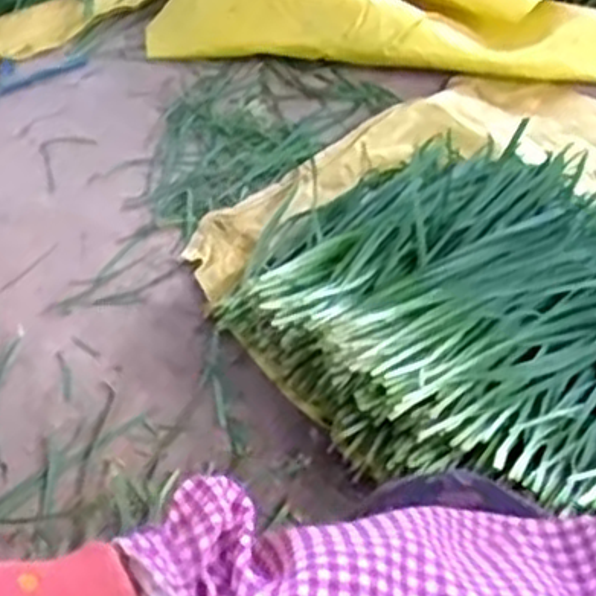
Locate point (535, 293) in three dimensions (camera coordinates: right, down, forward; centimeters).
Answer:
(20.1, -0.5, 85.5)

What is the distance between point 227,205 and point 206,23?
30.7 centimetres

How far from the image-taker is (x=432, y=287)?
0.838m

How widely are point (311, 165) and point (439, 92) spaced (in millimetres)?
218

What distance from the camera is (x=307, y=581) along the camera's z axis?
0.301 meters

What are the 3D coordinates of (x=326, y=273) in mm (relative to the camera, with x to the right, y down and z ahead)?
(26, -23, 911)

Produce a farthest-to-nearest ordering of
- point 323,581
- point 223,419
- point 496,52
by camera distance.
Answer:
1. point 496,52
2. point 223,419
3. point 323,581

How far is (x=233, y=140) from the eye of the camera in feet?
3.703

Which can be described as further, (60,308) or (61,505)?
(60,308)

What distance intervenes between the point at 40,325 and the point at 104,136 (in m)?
0.303

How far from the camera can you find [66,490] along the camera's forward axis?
2.682 ft

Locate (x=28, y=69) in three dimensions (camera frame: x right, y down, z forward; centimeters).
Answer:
(-35.3, -29.9, 122.8)

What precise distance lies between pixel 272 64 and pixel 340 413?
568 mm

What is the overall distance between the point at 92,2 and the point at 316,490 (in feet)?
2.579

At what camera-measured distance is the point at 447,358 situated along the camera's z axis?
808 mm

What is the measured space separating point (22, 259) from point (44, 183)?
0.124 m

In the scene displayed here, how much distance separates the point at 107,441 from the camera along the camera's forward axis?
2.796 ft

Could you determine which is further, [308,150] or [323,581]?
[308,150]

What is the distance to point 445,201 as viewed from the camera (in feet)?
3.089

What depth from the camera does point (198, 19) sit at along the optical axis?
1230mm

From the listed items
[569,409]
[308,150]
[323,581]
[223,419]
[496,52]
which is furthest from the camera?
[496,52]

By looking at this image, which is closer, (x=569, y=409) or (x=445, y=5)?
(x=569, y=409)

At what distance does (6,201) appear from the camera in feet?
3.536
